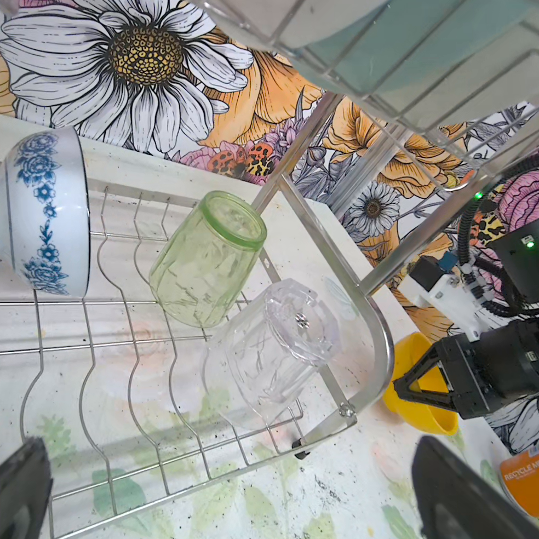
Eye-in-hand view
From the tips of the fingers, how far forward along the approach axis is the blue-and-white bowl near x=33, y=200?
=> The blue-and-white bowl near x=33, y=200 is 0.150m ahead.
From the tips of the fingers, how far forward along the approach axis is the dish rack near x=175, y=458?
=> The dish rack near x=175, y=458 is 0.134m ahead.
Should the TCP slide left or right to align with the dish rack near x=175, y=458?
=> Hmm, left.
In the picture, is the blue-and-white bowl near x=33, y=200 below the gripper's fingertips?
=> No.
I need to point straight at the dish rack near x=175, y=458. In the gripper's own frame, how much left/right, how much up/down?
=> Move the gripper 0.044m left and 0.184m down.
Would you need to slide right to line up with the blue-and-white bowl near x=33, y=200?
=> No.
